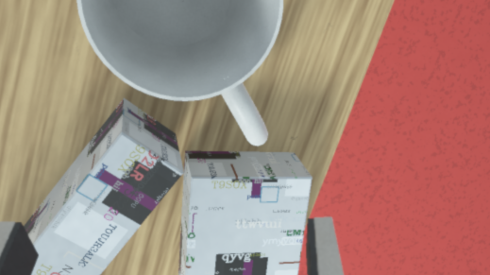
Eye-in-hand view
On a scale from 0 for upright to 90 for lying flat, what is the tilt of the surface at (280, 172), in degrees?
1°
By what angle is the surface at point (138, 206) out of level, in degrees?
0°
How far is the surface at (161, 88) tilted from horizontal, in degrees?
87°
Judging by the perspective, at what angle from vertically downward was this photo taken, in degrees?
23°
